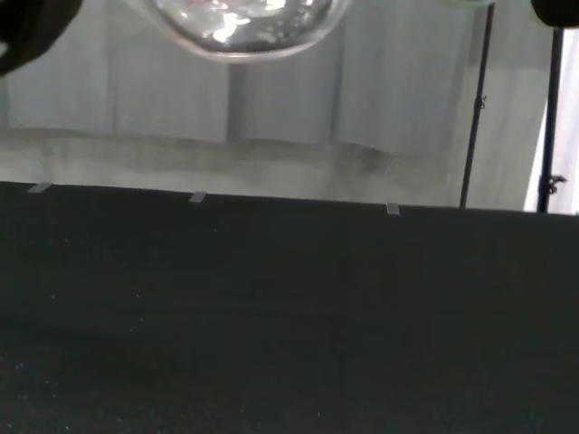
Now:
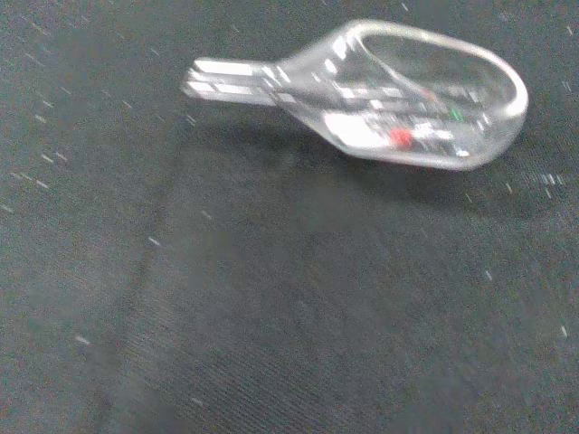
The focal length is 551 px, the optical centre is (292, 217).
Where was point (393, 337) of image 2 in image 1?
out of view
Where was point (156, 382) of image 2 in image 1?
out of view
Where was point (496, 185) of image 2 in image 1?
out of view
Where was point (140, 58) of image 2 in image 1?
out of view
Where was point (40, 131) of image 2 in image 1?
out of view
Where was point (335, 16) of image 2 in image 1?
out of view
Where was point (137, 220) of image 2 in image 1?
out of view
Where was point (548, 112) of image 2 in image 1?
out of view
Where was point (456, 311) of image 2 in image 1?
out of view
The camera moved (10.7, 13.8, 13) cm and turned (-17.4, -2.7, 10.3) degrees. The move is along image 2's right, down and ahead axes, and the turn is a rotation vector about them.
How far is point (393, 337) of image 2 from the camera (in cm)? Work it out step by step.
Same point in image 1: out of view, so can't triangulate
Estimated depth: about 17.3 cm
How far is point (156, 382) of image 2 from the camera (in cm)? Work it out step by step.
Same point in image 1: out of view, so can't triangulate
Estimated depth: about 17.2 cm
